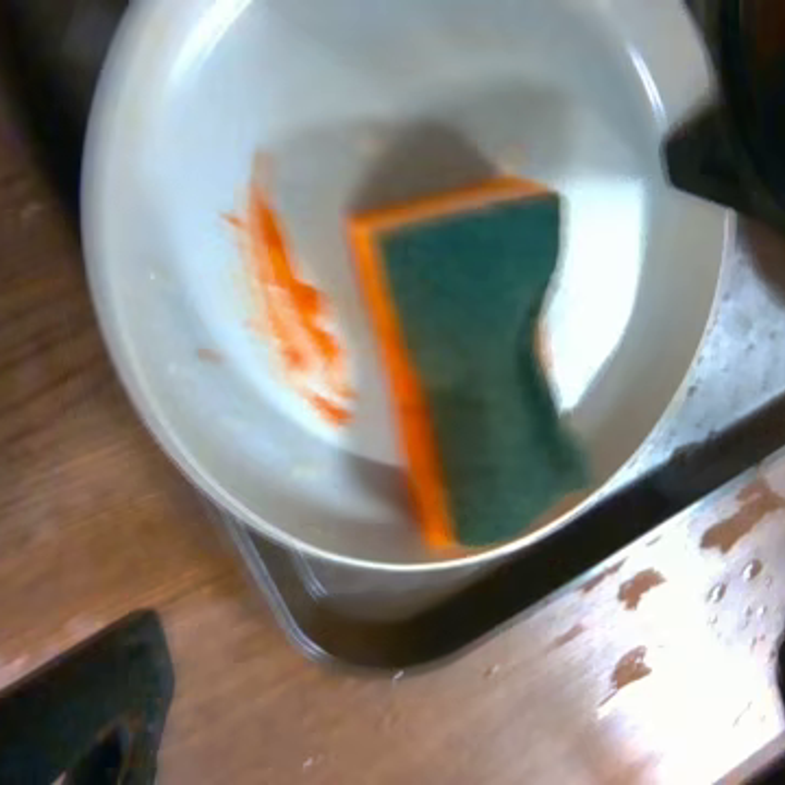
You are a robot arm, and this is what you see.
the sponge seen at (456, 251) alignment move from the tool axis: left by 0.2 in, up by 0.9 in
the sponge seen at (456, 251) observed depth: 7.5 in
